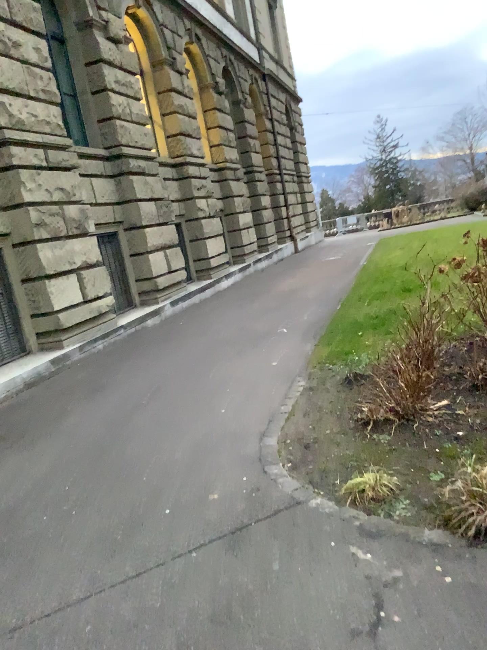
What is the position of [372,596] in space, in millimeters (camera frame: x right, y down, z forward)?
(517, 1102, 2137)

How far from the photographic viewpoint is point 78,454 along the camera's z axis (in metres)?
4.20

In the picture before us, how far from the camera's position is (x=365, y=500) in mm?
2844

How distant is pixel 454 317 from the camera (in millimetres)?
4254

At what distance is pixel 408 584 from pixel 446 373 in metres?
2.00

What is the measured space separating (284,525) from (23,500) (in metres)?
1.86

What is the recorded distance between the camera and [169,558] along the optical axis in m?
2.63

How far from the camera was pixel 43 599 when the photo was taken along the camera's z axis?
248 cm

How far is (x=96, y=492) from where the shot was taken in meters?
3.51

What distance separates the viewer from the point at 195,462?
3719 millimetres

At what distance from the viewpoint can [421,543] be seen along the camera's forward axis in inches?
94.8

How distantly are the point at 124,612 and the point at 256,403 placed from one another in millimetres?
2570

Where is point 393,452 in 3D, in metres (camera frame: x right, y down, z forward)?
(0.92, 0.82, 3.31)

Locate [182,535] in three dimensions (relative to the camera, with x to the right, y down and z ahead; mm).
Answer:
(-311, 1134, 2812)

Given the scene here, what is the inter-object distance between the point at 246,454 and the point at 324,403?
0.97m

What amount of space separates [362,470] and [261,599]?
116 centimetres

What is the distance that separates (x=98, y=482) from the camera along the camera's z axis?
365 cm
